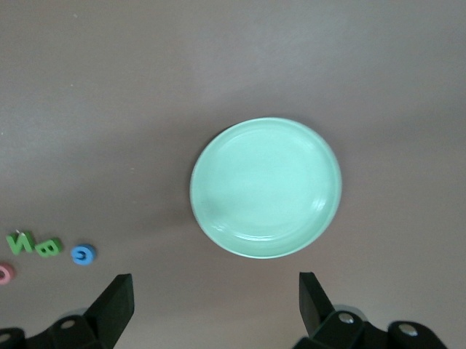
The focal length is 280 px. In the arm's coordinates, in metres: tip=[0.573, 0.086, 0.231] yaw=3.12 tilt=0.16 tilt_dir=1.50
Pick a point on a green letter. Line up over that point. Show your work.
Green letter: at (20, 241)
Going straight down, the gripper lands at: (226, 173)
Gap right in the picture ≈ -0.303 m
Gap up in the picture ≈ -0.099 m
Picture right, in the arm's axes = (cos(yaw), sin(yaw)) = (cos(3.12), sin(3.12)) = (-1.000, 0.022)
Picture up, in the arm's axes = (-sin(yaw), cos(yaw)) = (-0.022, -1.000)
Move = gap right × picture right + gap up × picture up = -0.303 × (-1.000, 0.022) + (-0.099) × (-0.022, -1.000) = (0.305, 0.092) m
Goal = tip + move = (0.573, 0.086) + (0.305, 0.092) = (0.878, 0.178) m
Distance to move = √(0.305² + 0.092²) = 0.319 m
Lined up before the move (within 0.02 m)? 0.319 ≥ 0.02, so no
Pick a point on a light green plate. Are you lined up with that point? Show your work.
Light green plate: at (266, 179)
Going straight down, the gripper lands at: (226, 173)
Gap right in the picture ≈ 0.055 m
Gap up in the picture ≈ -0.010 m
Picture right, in the arm's axes = (cos(yaw), sin(yaw)) = (cos(3.12), sin(3.12)) = (-1.000, 0.022)
Picture up, in the arm's axes = (-sin(yaw), cos(yaw)) = (-0.022, -1.000)
Move = gap right × picture right + gap up × picture up = 0.055 × (-1.000, 0.022) + (-0.010) × (-0.022, -1.000) = (-0.055, 0.011) m
Goal = tip + move = (0.573, 0.086) + (-0.055, 0.011) = (0.518, 0.097) m
Distance to move = √((-0.055)² + 0.011²) = 0.056 m
Lined up (within 0.02 m)? 0.056 ≥ 0.02, so no
